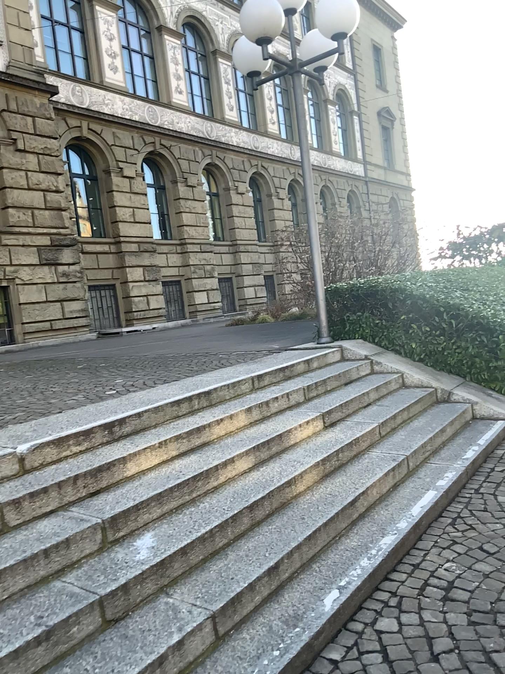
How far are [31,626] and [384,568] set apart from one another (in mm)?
1751

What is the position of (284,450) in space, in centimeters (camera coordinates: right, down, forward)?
(23, 86, 400)

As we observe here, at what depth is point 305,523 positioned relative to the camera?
3.14 m

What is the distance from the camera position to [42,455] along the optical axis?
3.24 metres

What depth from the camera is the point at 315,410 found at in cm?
468

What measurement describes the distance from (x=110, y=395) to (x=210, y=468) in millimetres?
1517

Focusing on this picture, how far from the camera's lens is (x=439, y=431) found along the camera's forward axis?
4754 mm

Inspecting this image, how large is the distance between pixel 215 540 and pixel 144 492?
1.53 feet

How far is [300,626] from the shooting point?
241cm

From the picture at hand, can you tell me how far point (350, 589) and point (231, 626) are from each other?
1.99 feet

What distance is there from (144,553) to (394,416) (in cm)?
287

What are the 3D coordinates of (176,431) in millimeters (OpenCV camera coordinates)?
(-507, 690, 3777)

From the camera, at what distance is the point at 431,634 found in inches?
95.7

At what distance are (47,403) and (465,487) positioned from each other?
3302 mm

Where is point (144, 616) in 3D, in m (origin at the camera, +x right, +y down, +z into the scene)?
(-0.45, 1.20, 2.35)

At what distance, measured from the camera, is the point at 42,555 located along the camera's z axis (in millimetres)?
2516

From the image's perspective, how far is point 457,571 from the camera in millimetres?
2922

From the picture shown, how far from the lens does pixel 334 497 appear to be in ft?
11.4
